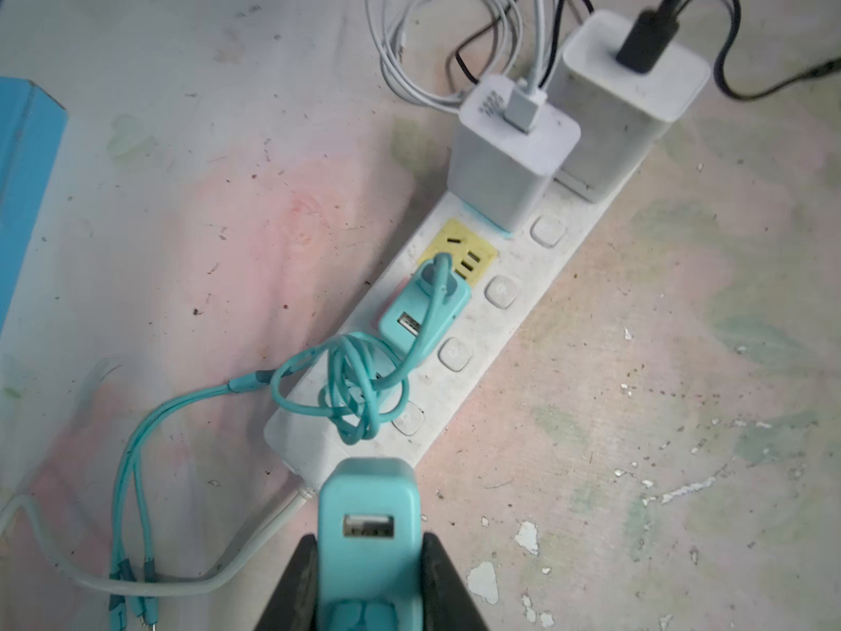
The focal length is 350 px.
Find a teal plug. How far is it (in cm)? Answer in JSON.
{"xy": [371, 507], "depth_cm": 7.8}
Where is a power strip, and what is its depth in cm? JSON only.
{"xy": [535, 251], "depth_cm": 19.2}
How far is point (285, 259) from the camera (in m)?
0.24
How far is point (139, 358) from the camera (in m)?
0.24
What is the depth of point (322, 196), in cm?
24.0
